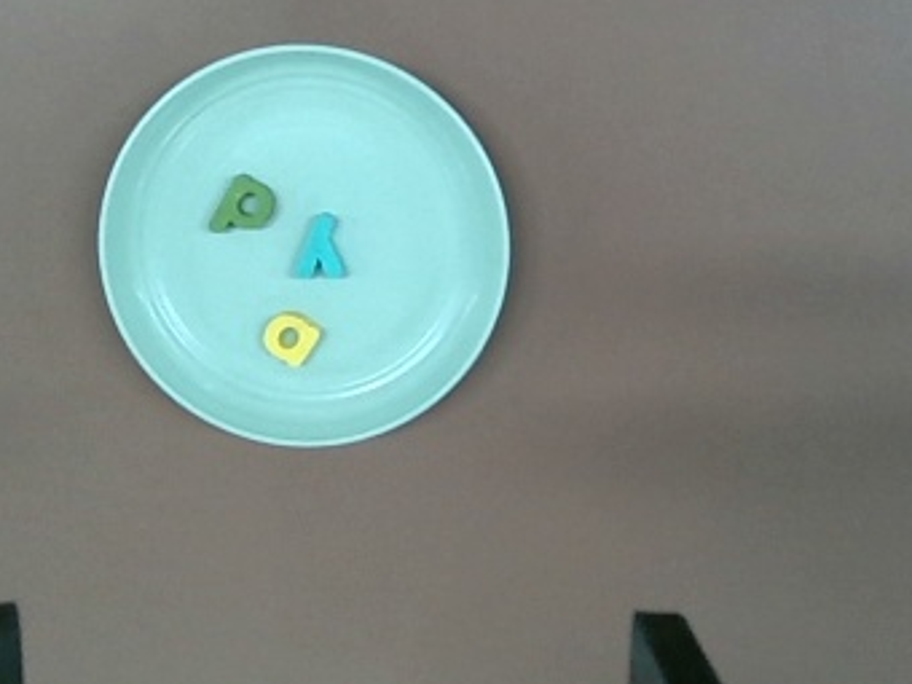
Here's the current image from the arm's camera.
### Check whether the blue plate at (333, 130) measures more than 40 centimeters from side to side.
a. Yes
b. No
b. No

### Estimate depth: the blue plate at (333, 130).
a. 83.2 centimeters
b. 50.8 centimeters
b. 50.8 centimeters

